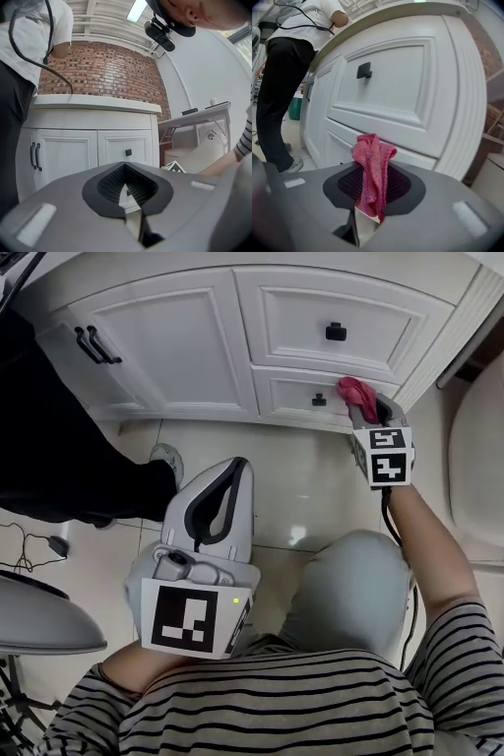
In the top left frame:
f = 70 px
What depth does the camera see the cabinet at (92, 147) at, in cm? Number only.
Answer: 29.5
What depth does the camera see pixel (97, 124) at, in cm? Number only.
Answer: 31.6
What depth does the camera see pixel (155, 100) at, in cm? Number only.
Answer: 113.7
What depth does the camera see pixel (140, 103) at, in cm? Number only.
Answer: 37.5
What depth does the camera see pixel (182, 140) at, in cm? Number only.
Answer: 98.8
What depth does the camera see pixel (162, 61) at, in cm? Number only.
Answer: 122.8
